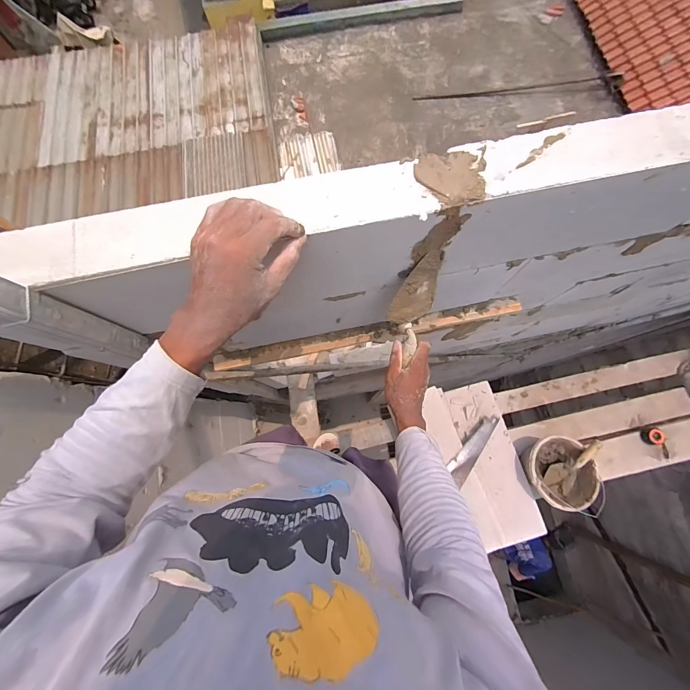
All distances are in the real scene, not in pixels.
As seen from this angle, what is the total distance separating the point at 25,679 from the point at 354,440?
4.314 feet

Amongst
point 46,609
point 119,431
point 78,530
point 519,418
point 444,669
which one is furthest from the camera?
point 519,418

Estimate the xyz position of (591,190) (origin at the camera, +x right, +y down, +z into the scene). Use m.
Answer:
(0.291, -0.183, 0.392)

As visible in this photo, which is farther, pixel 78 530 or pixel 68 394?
pixel 68 394

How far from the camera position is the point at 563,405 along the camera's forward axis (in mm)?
1415

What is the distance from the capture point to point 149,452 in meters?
0.331

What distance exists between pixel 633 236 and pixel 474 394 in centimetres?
88.7

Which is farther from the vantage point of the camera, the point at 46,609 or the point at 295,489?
the point at 295,489

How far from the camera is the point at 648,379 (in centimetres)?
145.6

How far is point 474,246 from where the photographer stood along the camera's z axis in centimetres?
51.8

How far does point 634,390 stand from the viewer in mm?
1458

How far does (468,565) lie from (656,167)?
489mm

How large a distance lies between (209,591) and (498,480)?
1.297 meters

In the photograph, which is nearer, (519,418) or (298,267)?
(298,267)

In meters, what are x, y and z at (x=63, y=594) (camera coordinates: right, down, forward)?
(-0.159, 0.141, 0.187)

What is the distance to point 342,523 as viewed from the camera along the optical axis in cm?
30.6

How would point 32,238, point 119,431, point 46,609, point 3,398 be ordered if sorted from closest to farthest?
point 46,609
point 119,431
point 32,238
point 3,398

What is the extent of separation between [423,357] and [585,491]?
109.7 cm

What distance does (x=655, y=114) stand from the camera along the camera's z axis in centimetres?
39.2

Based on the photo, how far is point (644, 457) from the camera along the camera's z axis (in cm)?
134.5

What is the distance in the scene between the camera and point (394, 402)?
1.857 feet

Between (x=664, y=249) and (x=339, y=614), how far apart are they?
36.16 inches

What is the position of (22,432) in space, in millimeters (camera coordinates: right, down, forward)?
(-452, 123, 465)
